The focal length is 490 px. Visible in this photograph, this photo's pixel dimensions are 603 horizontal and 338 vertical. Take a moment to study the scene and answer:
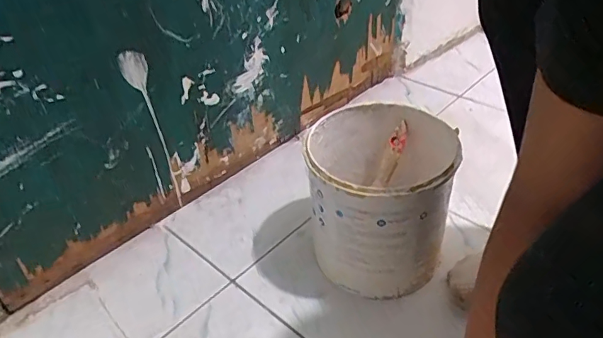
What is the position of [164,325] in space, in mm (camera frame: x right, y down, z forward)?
(-171, 195, 612)

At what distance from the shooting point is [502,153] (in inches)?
35.19

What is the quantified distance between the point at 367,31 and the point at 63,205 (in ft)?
2.046

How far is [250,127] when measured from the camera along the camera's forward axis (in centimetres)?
80.0

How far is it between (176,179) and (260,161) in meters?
0.163

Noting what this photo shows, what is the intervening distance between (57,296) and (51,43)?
0.335 metres

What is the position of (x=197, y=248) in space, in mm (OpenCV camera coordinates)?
(-148, 114, 701)

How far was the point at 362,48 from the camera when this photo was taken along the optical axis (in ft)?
3.138

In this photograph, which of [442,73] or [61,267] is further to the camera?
[442,73]

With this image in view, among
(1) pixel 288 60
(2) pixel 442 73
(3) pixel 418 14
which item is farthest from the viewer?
(2) pixel 442 73

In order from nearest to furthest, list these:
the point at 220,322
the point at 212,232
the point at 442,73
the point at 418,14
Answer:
the point at 220,322 → the point at 212,232 → the point at 418,14 → the point at 442,73

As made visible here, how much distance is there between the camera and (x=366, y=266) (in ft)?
1.888

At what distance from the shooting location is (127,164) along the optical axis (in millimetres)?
654

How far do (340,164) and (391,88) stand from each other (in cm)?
44.3

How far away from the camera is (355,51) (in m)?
0.941

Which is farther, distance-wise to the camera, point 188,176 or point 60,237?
point 188,176

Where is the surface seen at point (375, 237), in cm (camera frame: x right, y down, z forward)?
(8.3, 7.6, 54.8)

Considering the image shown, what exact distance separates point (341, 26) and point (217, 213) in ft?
1.322

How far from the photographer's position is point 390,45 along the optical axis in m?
1.022

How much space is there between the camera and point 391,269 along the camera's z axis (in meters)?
0.582

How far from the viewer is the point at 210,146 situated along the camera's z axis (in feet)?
2.477

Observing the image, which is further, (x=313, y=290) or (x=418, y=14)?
(x=418, y=14)
